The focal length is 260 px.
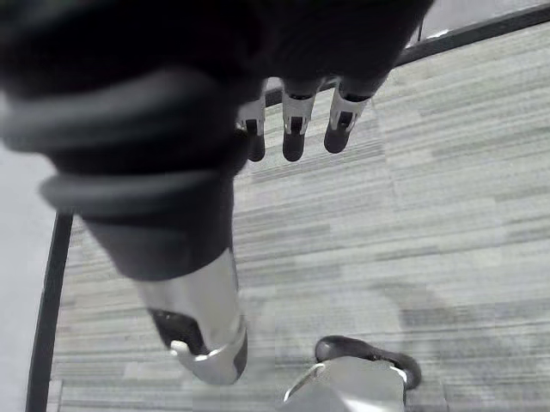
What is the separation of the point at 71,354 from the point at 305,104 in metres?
1.02

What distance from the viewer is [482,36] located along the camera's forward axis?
0.63 metres

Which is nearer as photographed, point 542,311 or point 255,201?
point 542,311

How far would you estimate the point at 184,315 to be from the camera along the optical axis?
0.07m

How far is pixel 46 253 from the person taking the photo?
2.575ft

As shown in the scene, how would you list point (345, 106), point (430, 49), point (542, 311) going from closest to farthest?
1. point (345, 106)
2. point (542, 311)
3. point (430, 49)

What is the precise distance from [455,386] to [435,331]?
3.66 inches

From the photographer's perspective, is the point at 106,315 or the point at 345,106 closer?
the point at 345,106

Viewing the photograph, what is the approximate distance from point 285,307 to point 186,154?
590mm

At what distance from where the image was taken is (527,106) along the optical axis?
55.6 cm

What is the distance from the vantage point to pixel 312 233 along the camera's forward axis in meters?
0.63

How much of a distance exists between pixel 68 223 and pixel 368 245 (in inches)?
36.84

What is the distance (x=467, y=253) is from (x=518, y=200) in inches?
5.74

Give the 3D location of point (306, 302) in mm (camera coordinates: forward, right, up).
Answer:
(581, 86, -195)

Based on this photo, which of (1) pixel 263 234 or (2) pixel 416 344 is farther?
(1) pixel 263 234

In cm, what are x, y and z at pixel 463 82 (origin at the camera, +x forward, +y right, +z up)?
(62.6, 47.3, 32.0)

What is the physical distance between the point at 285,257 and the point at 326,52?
59.4 cm

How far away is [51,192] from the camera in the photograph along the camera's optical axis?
53 mm

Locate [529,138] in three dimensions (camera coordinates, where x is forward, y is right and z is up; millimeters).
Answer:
(535, 547, 160)

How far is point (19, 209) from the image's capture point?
74.8cm

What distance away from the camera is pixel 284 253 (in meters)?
0.64

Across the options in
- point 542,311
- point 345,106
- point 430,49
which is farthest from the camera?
point 430,49

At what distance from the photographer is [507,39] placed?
62.5 centimetres
